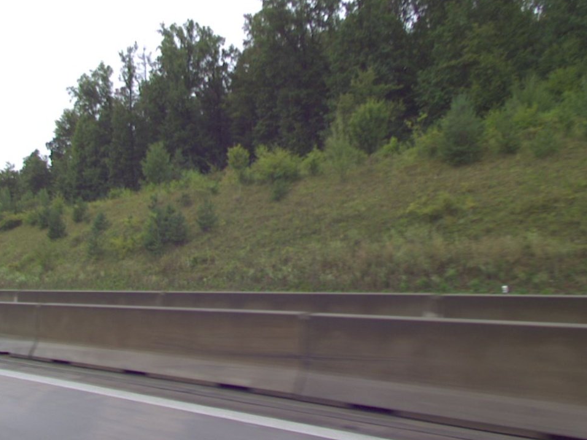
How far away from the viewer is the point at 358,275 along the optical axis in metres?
33.1

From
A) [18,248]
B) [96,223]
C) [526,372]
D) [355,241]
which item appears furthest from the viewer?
[18,248]

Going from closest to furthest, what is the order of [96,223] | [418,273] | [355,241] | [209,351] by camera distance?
[209,351], [418,273], [355,241], [96,223]

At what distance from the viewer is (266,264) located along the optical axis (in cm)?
3858

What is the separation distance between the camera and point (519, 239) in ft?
103

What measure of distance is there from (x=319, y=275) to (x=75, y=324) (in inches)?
1014

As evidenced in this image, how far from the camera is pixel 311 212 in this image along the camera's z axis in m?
43.7

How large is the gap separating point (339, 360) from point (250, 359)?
1.31 metres

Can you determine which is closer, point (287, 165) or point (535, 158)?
point (535, 158)

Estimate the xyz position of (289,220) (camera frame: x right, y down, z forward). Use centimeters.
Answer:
(-39, 4, 4350)

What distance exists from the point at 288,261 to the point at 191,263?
854 cm

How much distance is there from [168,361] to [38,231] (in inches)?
2753

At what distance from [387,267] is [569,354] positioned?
27348mm

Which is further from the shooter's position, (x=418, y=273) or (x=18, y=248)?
(x=18, y=248)

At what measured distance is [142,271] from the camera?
4596cm

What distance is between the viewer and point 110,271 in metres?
48.6

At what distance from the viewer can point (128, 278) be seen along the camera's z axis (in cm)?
4575

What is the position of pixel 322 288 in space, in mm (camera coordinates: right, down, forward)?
(1541, 3741, 34456)

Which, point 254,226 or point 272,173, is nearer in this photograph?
point 254,226

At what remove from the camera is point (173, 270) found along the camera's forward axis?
43.5m

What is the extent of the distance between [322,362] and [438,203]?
31.7 metres

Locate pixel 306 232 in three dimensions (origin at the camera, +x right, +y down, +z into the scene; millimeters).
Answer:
(760, 856, 40767)

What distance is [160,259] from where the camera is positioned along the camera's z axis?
46213 millimetres
